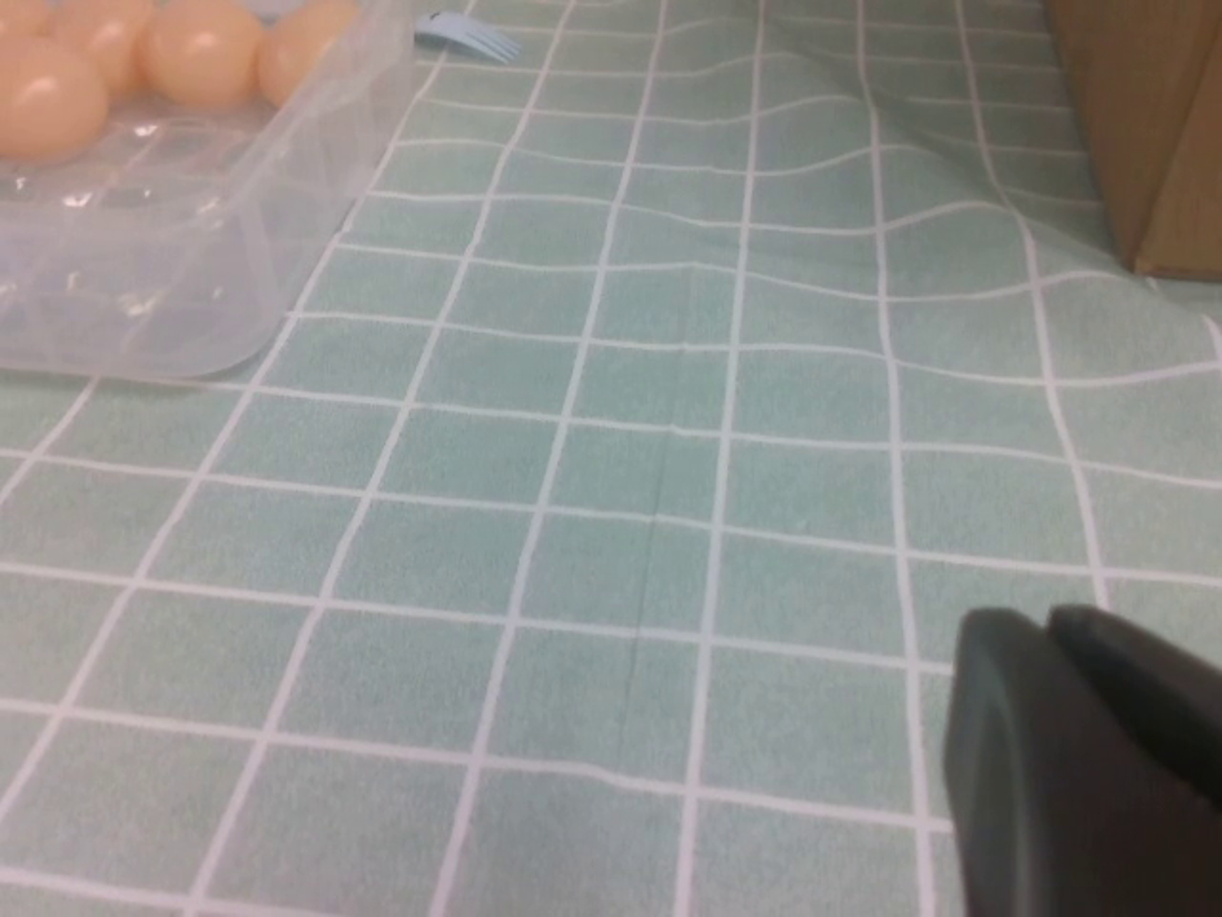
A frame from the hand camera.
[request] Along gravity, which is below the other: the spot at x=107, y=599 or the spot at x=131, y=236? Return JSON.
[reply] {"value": "spot at x=107, y=599"}
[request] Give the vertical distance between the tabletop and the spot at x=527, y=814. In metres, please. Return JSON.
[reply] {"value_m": 0.000}
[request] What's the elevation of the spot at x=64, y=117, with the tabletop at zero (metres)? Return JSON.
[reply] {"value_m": 0.032}
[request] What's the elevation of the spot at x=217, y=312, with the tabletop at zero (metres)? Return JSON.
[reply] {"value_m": 0.025}
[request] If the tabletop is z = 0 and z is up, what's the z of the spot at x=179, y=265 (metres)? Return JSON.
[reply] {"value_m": 0.045}
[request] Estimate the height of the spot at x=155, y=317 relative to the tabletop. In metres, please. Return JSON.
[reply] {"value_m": 0.028}
